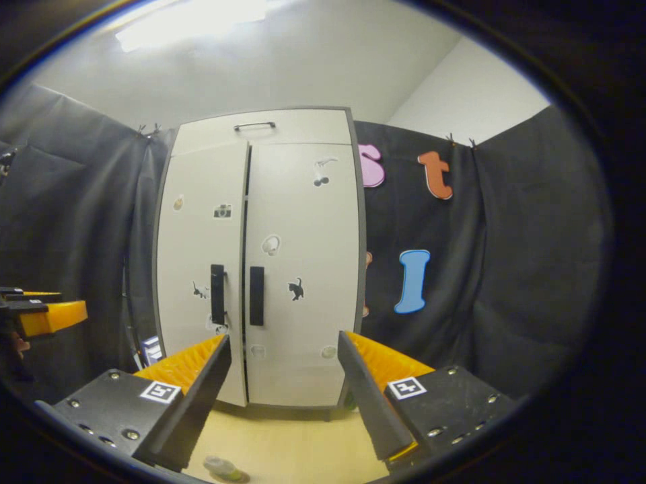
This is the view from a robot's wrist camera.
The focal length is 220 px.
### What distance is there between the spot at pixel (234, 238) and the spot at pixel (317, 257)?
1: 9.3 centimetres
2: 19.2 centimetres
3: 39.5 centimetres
2

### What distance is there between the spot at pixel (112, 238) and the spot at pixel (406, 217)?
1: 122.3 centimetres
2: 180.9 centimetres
1

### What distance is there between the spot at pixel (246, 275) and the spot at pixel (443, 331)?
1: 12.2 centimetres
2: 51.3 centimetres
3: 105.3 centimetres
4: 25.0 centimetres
3

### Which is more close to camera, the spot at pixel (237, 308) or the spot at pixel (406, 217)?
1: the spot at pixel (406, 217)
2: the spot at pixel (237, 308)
2

